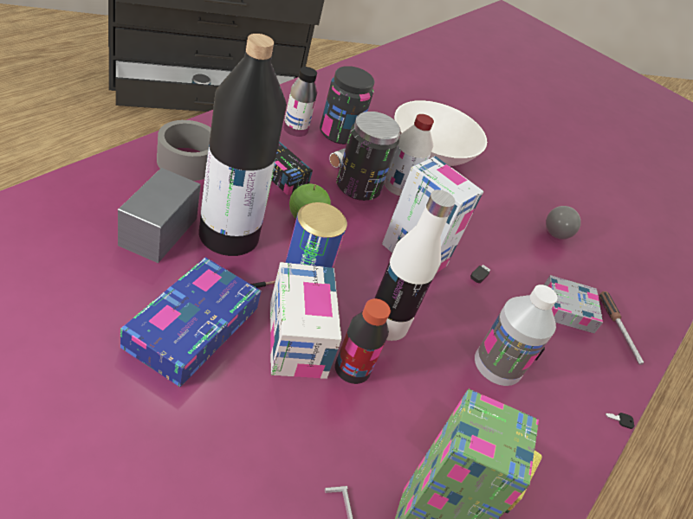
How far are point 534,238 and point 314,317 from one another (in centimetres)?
52.1

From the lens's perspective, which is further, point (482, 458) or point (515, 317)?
point (515, 317)

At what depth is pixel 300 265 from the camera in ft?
2.77

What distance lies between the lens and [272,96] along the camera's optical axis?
78.8 centimetres

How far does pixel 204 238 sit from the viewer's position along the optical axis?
3.072ft

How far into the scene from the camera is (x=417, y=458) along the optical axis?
783mm

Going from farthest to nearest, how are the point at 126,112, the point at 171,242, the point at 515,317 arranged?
the point at 126,112, the point at 171,242, the point at 515,317

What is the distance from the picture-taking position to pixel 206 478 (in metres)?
0.70

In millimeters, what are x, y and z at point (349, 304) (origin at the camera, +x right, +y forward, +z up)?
(4, 931, -64)

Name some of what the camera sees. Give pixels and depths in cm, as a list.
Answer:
- jar [346, 102]: 114.2 cm
- bottle [517, 336]: 83.1 cm

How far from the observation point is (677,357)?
232.5 cm

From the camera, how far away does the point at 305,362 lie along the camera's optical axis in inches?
31.59

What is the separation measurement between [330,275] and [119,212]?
0.945ft

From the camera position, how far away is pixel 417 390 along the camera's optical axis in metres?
0.85

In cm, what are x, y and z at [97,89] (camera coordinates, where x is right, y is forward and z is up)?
(-98.5, 261.7, 67.4)

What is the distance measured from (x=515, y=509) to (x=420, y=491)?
0.636 feet

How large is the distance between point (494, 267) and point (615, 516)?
3.705 feet

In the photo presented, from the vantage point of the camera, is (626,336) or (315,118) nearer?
(626,336)
